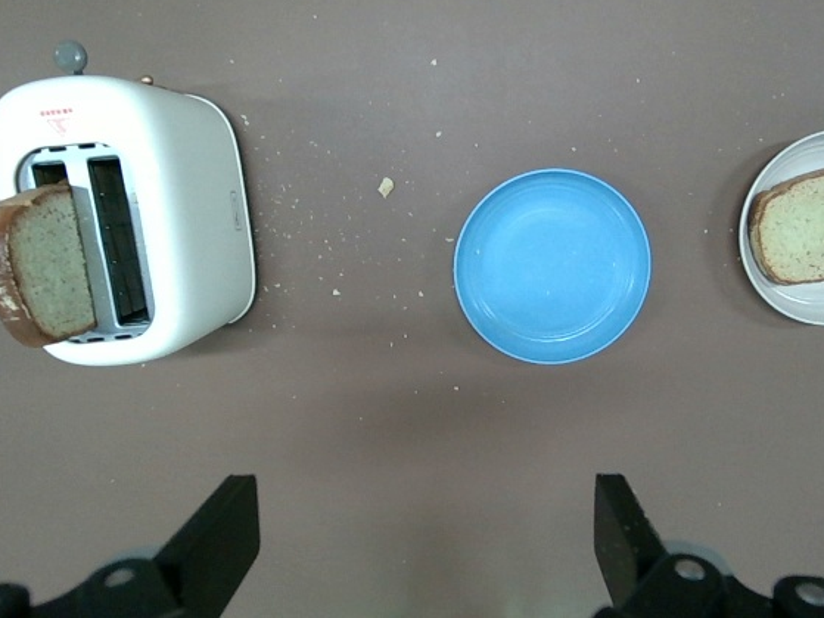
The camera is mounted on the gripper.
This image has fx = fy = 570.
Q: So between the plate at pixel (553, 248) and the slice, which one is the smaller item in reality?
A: the slice
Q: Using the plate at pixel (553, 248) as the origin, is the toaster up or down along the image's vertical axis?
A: up
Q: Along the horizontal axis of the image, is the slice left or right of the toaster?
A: right
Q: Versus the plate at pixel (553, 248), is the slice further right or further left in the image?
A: right
